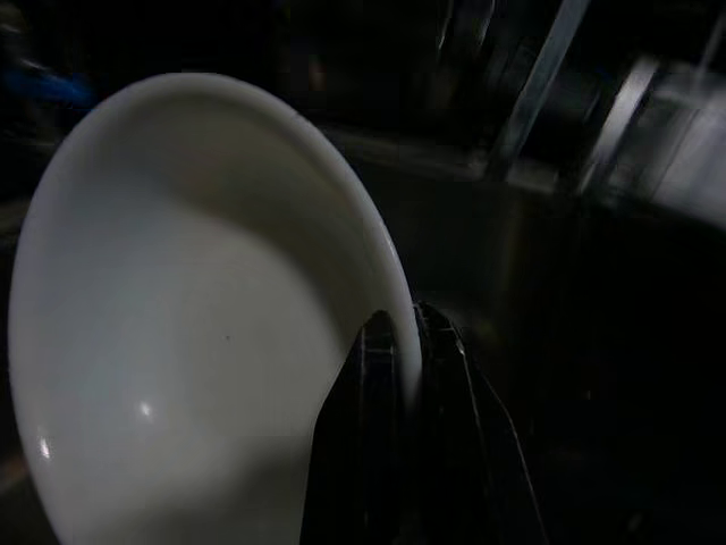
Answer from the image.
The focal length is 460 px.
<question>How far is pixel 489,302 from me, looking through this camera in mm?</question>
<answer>488 mm.</answer>
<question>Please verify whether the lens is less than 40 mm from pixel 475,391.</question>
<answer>No.</answer>
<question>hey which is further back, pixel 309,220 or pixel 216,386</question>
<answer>Pixel 216,386.</answer>
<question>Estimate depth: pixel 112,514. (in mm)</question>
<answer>140 mm.</answer>
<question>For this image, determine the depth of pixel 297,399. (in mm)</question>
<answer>131 mm.</answer>
